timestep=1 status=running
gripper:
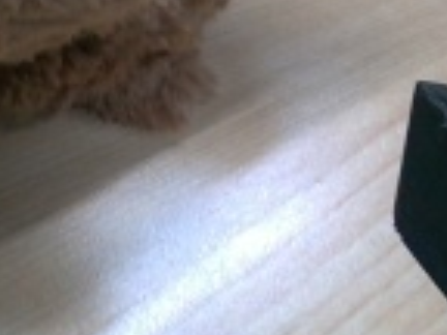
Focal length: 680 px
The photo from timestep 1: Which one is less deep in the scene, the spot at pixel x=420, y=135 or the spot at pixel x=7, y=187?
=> spot at pixel x=420, y=135
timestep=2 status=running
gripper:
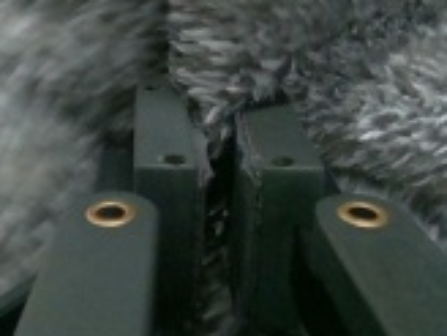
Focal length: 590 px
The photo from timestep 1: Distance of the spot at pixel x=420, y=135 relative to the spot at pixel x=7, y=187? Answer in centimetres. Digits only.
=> 13.1
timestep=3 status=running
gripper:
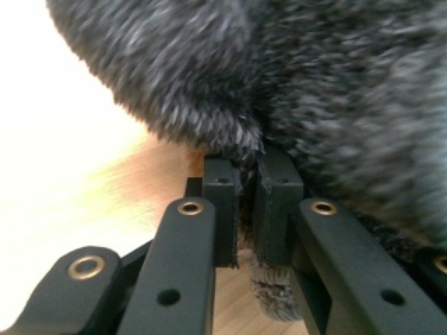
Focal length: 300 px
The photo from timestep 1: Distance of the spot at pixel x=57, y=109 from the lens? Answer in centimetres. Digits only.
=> 21.3
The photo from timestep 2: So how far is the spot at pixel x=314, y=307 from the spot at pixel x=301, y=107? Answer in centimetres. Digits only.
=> 4.3
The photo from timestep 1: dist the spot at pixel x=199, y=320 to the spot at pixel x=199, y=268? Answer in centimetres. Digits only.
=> 1.6
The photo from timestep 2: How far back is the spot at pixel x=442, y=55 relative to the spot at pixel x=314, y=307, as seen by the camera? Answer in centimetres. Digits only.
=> 3.9
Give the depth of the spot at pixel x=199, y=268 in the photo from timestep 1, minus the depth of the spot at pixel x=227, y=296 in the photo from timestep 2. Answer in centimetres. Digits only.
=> 9.3
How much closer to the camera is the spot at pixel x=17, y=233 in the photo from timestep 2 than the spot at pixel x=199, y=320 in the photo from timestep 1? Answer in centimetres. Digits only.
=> 8.6
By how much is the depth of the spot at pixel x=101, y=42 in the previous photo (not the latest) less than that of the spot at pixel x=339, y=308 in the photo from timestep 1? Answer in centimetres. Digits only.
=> 8.8
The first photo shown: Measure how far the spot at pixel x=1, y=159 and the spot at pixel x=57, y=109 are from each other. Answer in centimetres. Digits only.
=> 2.5
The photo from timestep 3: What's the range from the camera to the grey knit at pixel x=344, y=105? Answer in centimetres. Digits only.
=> 7.9
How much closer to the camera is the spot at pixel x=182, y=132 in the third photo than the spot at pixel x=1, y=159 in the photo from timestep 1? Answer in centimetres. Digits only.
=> 10.8
